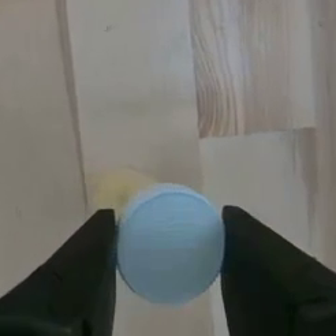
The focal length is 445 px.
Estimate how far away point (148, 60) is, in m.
0.163
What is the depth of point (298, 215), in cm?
16.7
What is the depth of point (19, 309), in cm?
6.2
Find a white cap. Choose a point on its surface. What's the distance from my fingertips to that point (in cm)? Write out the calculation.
Where the fingertips would meet: at (151, 223), depth: about 10.9 cm
White cap: at (168, 245), depth: about 9.8 cm
Ahead = object depth - fingertip depth = 9.8 - 10.9 = -1.1 cm
Right of the fingertips: about 0.3 cm
Down from the fingertips: about 0.3 cm
Straight-line distance = sqrt(ahead^2 + right^2 + down^2) = sqrt((-1.1)^2 + 0.3^2 + 0.3^2) = 1.2 cm
